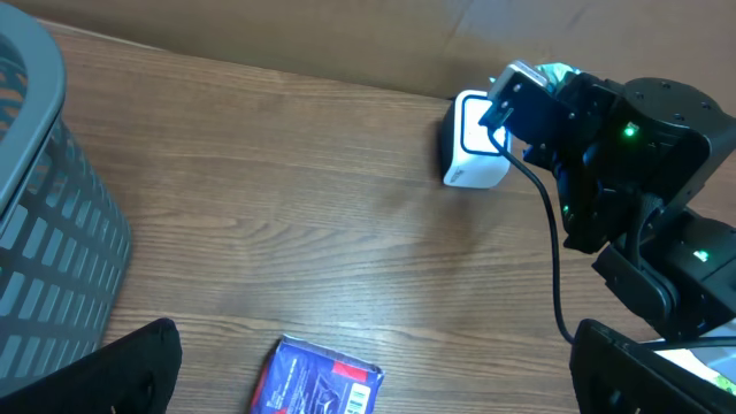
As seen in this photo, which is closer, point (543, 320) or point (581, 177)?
point (581, 177)

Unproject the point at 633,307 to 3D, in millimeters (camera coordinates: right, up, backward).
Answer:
(188, -71, -265)

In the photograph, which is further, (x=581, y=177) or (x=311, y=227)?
(x=311, y=227)

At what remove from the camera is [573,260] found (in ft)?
1.869

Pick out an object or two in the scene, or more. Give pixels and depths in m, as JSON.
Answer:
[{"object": "grey basket", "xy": [47, 230], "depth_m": 0.262}, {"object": "white scanner", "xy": [477, 145], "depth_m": 0.527}]

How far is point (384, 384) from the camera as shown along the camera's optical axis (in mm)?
450

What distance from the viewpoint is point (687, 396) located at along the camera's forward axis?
61 mm

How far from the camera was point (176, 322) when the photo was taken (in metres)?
0.429

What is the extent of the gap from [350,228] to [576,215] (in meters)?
0.292

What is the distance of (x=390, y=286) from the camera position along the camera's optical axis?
1.627 ft

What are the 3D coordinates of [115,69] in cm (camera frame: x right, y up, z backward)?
(-36.8, 20.0, -53.3)

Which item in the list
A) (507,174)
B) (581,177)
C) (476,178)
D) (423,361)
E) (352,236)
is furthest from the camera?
(507,174)

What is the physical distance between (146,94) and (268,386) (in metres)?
0.432

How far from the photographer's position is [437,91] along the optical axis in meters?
0.626

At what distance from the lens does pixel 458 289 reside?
51.5cm

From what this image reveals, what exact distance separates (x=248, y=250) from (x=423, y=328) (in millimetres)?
247

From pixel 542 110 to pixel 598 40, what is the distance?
0.274 m

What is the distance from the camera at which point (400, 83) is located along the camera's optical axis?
24.17 inches
